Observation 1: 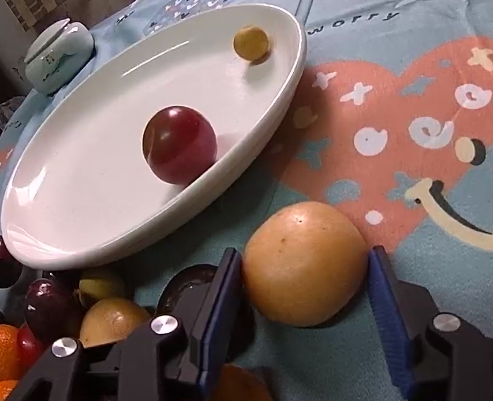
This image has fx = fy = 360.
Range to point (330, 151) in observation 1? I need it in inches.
~6.6 inches.

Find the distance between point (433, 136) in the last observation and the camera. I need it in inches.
~5.5 inches.

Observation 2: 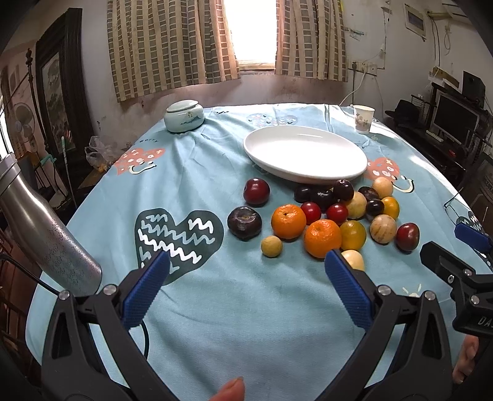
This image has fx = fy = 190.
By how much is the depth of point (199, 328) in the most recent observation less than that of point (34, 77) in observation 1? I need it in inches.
13.7 inches.

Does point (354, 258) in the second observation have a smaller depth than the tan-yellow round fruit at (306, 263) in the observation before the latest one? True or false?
False.

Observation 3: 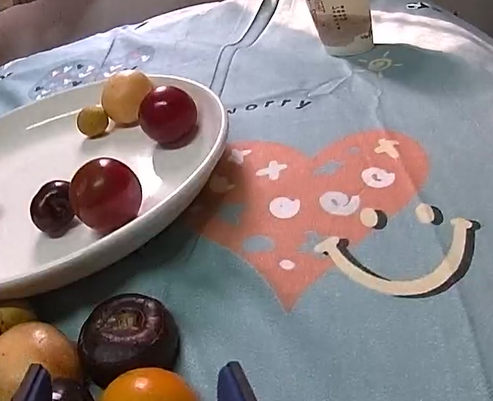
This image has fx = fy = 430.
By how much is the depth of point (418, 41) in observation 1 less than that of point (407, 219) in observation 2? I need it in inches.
2.1 inches.

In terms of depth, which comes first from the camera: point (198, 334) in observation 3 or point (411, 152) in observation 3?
Point (198, 334) in observation 3.

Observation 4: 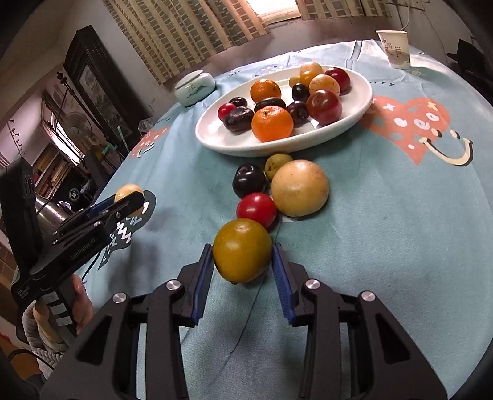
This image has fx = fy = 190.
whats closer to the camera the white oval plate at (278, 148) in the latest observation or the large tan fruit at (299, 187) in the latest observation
The large tan fruit.

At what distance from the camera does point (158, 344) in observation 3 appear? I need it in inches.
~6.0 inches.

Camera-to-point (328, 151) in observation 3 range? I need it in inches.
~10.3 inches.

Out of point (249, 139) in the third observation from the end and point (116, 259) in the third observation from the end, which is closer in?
Point (116, 259) in the third observation from the end.

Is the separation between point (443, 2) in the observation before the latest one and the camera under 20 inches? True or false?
False.

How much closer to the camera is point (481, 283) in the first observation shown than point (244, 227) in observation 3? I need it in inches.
4.8 inches.

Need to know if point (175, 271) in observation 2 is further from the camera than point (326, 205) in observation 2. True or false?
False.

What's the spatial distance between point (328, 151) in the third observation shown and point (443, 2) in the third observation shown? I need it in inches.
~41.6 inches.

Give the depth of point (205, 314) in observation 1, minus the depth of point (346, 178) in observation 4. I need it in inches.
-2.2 inches.

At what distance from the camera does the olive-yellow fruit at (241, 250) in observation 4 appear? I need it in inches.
~4.1 inches.

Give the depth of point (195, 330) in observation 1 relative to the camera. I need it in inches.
~3.2 inches.

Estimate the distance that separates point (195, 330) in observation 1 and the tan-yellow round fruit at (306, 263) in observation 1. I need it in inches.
~1.7 inches.

